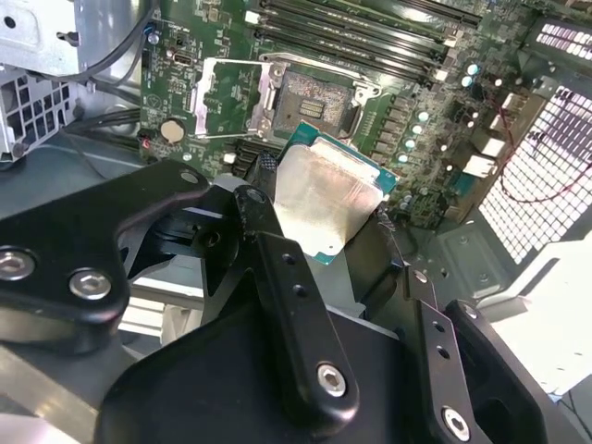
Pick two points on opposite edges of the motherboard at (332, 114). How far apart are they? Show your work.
True size ≈ 30.0 cm
Edges: (141, 114), (495, 114)
Size in the image = 495 − 141 = 354 px
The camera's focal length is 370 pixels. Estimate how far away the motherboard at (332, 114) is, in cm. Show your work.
Depth = focal length × true size / size in the image = 370 × 30.0 / 354 = 31.4 cm
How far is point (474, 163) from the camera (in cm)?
30.7
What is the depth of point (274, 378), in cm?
6.5
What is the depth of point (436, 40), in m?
0.276
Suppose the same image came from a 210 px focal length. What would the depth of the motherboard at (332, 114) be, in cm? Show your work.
Depth = focal length × true size / size in the image = 210 × 30.0 / 354 = 17.8 cm
